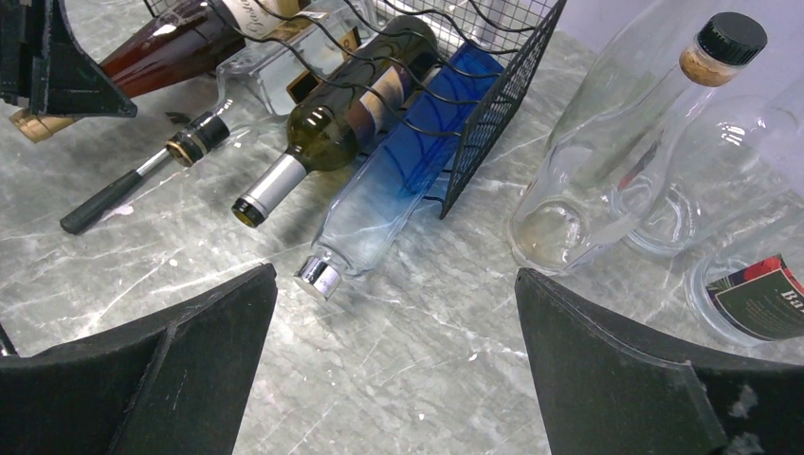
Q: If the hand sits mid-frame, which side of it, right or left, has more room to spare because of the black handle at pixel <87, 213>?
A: right
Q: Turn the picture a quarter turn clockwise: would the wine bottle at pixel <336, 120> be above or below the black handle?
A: below
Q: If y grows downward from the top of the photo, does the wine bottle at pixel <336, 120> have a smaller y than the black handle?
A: yes
